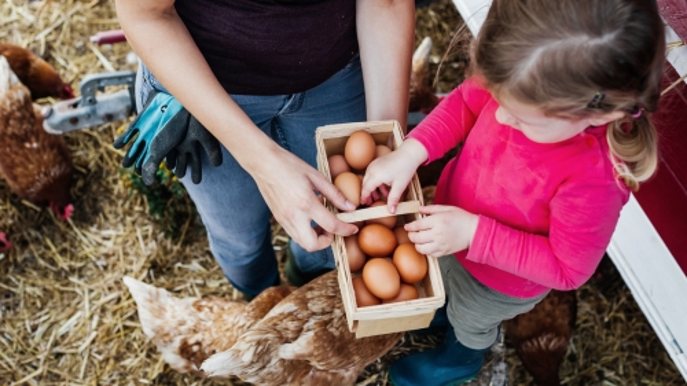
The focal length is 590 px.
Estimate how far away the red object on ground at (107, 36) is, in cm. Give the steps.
Opposite edges: (89, 40), (124, 35)
Actual span ≈ 15.5 cm
Span in pixels = √((124 - 89)² + (40 - 35)²) = 35 px
Depth = focal length · actual span / span in pixels = 590 · 15.5 / 35 = 261.3 cm
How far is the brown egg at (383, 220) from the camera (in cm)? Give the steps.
Opposite edges: (366, 221), (393, 228)
Actual span ≈ 5.8 cm
Span in pixels = √((393 - 366)² + (228 - 221)²) = 28 px
Depth = focal length · actual span / span in pixels = 590 · 5.8 / 28 = 122.2 cm
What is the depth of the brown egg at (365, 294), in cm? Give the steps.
Opposite edges: (359, 276), (366, 306)
Actual span ≈ 5.9 cm
Span in pixels = √((366 - 359)² + (306 - 276)²) = 31 px
Depth = focal length · actual span / span in pixels = 590 · 5.9 / 31 = 112.3 cm
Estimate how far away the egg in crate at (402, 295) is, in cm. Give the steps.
Opposite edges: (382, 301), (418, 295)
Actual span ≈ 7.1 cm
Span in pixels = √((418 - 382)² + (301 - 295)²) = 36 px
Depth = focal length · actual span / span in pixels = 590 · 7.1 / 36 = 116.4 cm
